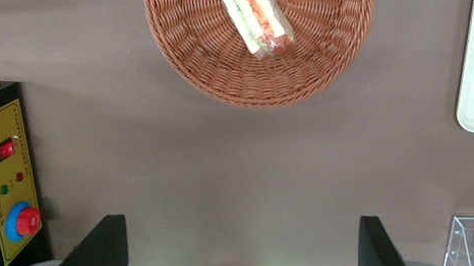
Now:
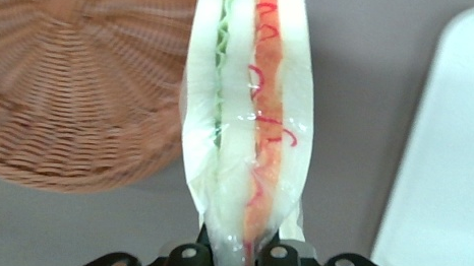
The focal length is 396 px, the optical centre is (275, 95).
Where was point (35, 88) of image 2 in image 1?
[242, 53]
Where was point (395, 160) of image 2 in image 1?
[461, 52]
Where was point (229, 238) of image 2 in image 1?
moved
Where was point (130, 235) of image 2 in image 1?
[304, 136]
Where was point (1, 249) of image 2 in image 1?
[221, 165]
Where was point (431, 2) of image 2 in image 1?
out of view
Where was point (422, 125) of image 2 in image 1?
out of view
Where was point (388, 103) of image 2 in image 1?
[452, 18]
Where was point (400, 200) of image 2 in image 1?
[467, 76]
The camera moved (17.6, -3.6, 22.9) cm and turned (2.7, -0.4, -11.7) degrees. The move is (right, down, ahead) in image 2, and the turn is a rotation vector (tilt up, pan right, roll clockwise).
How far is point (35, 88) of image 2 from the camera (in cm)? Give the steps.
In image 1: (242, 53)
Lens distortion: small
Corrected for the turn = (242, 53) rotated by (-2.7, 0.4, 11.7) degrees = (252, 66)
Parallax in x = 252 - 35 = 217 px
Pixels from centre = 252 - 275 = -23 px
Depth = (focal length * move right - pixels from centre * move ahead) / parallax = (396 * 17.6 - (-23) * 22.9) / 217 = (6969.6 - (-526.7)) / 217 = 7496.3 / 217 = 34.5 cm
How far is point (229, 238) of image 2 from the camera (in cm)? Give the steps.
In image 1: it moved, so can't triangulate
Depth by eye: about 12.7 cm
